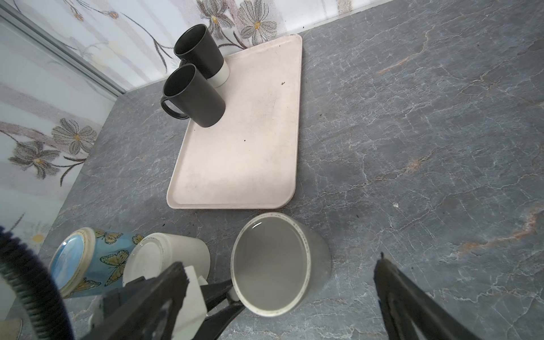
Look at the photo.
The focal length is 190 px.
If someone said the camera shows the blue butterfly mug at (91, 254) on the gripper's right, would you disagree or agree?
A) agree B) disagree
B
What sign is the black mug at (187, 90)'s horizontal offset from centre if leftward counts as positive, positive or negative?
A) positive B) negative
A
Which side of centre, right or left, is the only one the black mug at (187, 90) is absent from?
A) left B) right
B
